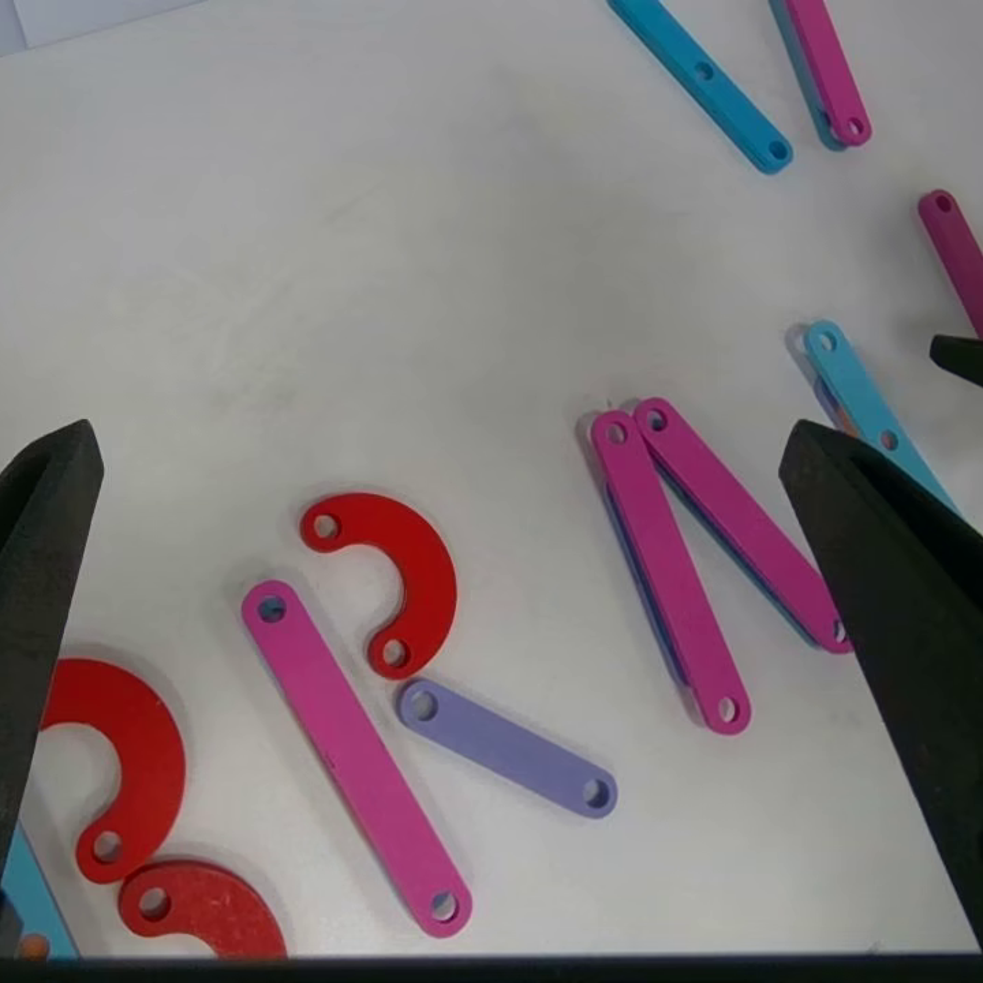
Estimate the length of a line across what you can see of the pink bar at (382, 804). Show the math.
Real size ≈ 13.0 cm
Edges: (255, 585), (456, 931)
Apparent size = sqrt((456 - 255)^2 + (931 - 585)^2) = 400 px
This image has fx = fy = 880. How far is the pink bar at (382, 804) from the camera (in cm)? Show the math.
Depth = focal length * real size / apparent size = 880 * 13.0 / 400 = 28.6 cm
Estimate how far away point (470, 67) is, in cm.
38.4
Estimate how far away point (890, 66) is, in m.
0.450
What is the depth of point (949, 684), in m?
0.086
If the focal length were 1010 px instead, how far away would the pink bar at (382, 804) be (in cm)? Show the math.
Depth = focal length * real size / apparent size = 1010 * 13.0 / 400 = 32.8 cm
